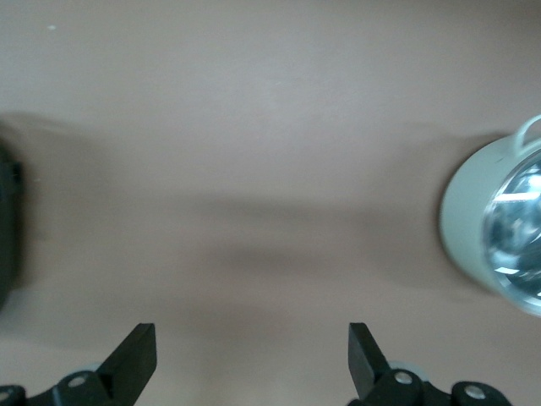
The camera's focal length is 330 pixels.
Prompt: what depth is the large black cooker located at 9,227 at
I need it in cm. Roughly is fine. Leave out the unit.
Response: 48

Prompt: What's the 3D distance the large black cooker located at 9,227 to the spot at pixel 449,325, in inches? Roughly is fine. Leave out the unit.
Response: 28

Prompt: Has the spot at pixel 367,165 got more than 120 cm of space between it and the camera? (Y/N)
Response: N

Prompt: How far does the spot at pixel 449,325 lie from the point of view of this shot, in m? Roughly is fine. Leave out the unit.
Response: 0.55

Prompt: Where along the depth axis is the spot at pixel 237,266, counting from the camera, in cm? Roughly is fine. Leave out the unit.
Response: 54

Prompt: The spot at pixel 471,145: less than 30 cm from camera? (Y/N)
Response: N

